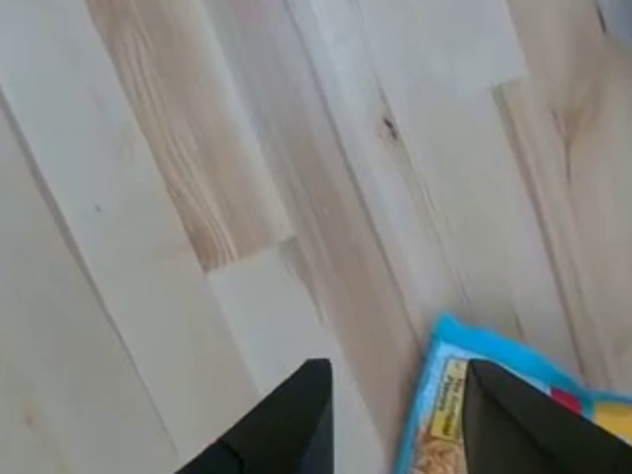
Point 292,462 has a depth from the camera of 2.6 in.
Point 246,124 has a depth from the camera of 11.3 in.
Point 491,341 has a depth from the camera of 11.9 in.
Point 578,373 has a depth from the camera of 13.0 in.
